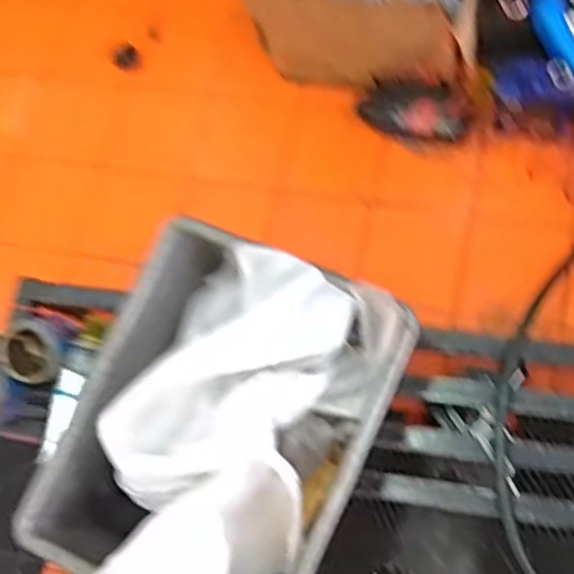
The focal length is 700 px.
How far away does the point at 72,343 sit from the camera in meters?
1.179

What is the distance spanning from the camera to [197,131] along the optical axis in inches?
60.72

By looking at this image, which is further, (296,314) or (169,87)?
(169,87)

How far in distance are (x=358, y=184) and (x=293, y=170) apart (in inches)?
5.51

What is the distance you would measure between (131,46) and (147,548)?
107.6 centimetres

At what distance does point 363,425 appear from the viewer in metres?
0.916

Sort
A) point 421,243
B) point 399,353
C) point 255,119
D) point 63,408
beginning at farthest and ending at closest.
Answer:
point 255,119
point 421,243
point 63,408
point 399,353

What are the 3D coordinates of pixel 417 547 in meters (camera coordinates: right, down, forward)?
(0.225, 0.451, 1.173)

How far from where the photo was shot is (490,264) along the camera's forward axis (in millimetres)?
1264

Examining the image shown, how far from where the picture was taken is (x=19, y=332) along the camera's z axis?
3.923ft

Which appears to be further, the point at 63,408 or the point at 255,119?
the point at 255,119

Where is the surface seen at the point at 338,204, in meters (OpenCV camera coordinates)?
(0.107, -0.165, 1.410)

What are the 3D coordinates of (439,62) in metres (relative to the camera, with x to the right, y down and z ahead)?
(0.274, -0.401, 1.244)

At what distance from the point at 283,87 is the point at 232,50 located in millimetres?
145

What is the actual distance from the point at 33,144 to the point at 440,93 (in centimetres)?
86.4

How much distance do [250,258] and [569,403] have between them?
1.677 ft

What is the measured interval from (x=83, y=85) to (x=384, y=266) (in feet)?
2.551

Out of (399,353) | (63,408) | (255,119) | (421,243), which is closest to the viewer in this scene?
(399,353)

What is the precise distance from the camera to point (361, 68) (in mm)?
1338

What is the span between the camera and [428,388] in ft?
3.540

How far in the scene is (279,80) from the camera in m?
1.511

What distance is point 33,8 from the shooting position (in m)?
1.688

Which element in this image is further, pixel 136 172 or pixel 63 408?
pixel 136 172
